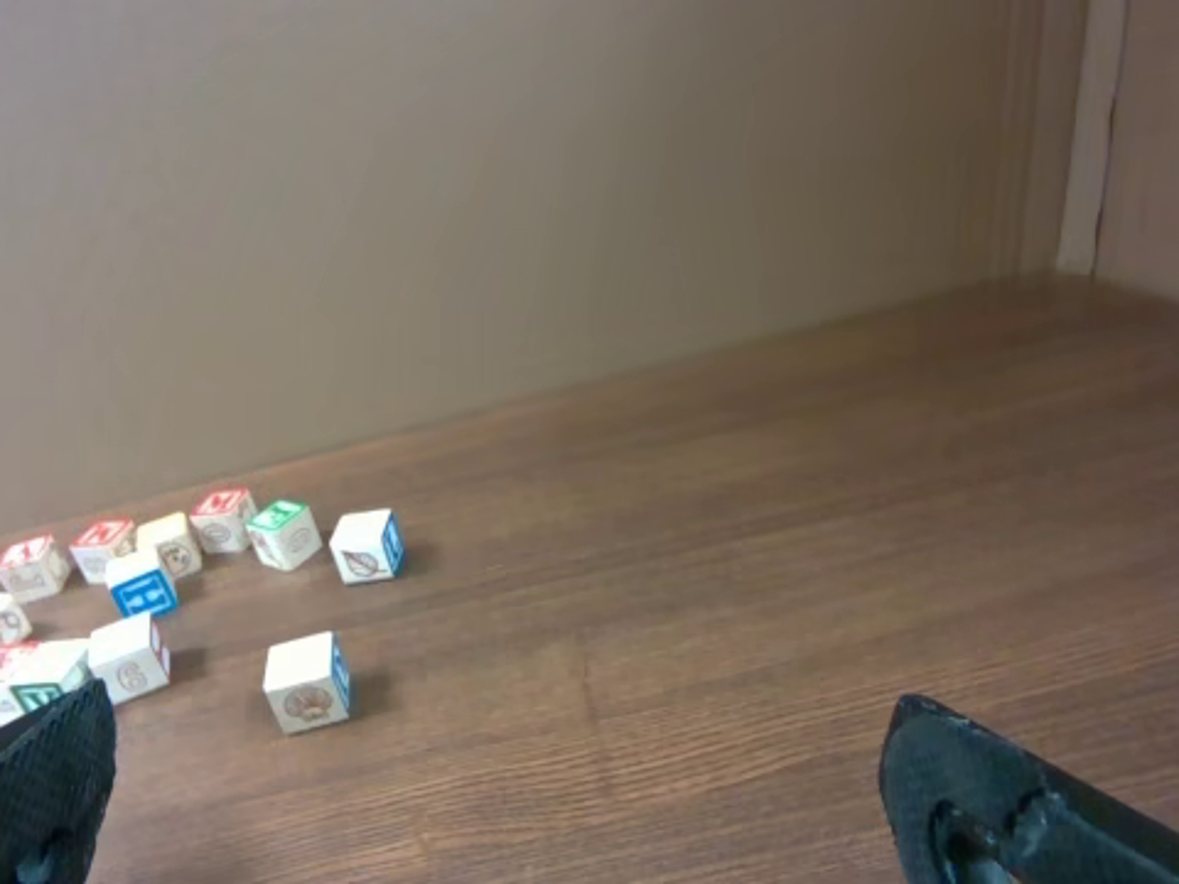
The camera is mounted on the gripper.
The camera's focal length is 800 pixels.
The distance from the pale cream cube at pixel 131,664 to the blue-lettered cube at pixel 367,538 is 133 mm.
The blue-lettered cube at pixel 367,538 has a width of 38 mm.
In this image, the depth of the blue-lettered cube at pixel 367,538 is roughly 444 mm.
